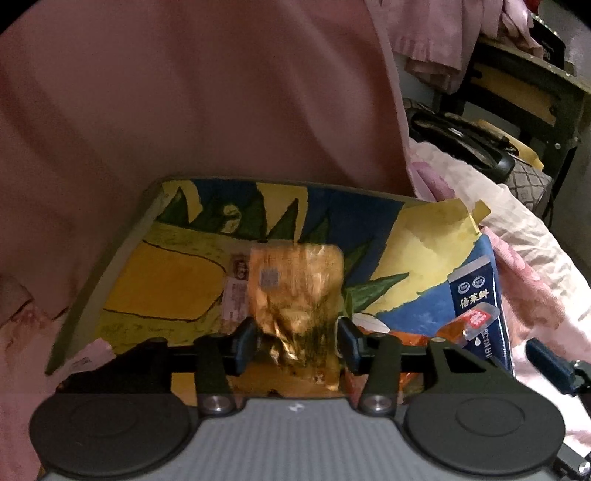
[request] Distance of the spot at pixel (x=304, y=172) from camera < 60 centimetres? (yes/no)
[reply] Yes
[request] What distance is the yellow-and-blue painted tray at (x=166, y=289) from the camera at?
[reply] About 22.8 centimetres
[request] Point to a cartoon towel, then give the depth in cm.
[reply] I don't see any cartoon towel in this image.
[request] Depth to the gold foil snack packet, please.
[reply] About 15.0 centimetres
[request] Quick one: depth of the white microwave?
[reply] I don't see any white microwave in this image.
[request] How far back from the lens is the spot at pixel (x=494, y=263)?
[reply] About 19.4 centimetres
